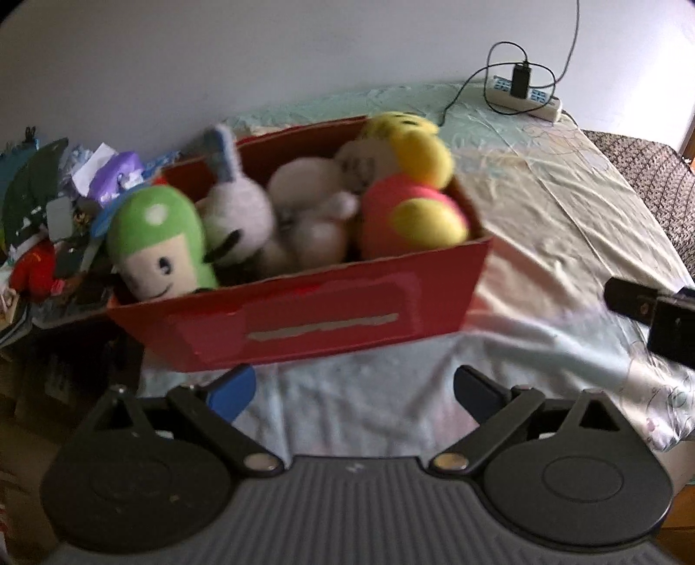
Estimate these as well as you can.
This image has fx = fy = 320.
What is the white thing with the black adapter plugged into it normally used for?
Powering several electrical devices
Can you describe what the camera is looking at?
A red open box filled with soft toys sits on a surface covered with a pale, patterned cloth. Assorted clutter is piled to the left, and there is a plain wall behind. Black gripper parts show along the bottom edge.
I wonder if point x=414, y=373 is further away from the camera than point x=479, y=53.
no
Estimate, in the real 3D scene, the distance from point x=166, y=144 to the red cardboard box at x=330, y=322.
The Euclidean distance from point x=166, y=144 to the red cardboard box at x=330, y=322 measures 71.9 centimetres.
what's the real distance the white power strip at x=544, y=109 to the green-capped plush at x=157, y=244
Measured in 3D, the distance from the white power strip at x=544, y=109 to the green-capped plush at x=157, y=244 is 69.0 centimetres.
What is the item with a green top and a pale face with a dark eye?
It is a plush toy.
Is the green-capped plush at x=157, y=244 farther from the camera than the white power strip at x=544, y=109?
no
